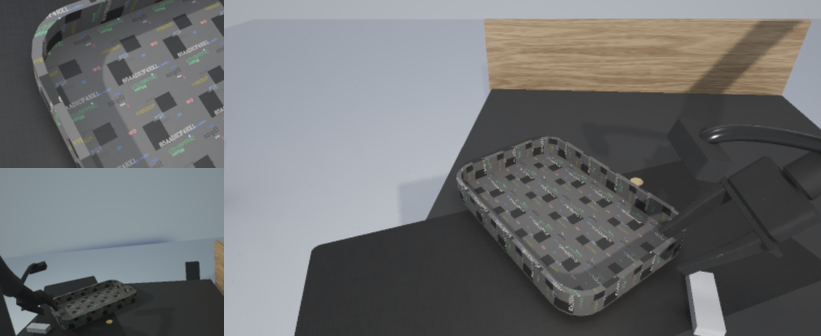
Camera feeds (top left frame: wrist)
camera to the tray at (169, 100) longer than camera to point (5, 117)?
yes

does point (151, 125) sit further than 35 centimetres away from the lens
no

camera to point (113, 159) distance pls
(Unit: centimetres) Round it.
approx. 19 centimetres

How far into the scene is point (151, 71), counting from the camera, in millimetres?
approx. 222 millimetres

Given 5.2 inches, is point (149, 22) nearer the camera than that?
no

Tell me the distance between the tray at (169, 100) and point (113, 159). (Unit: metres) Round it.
approx. 0.07 metres

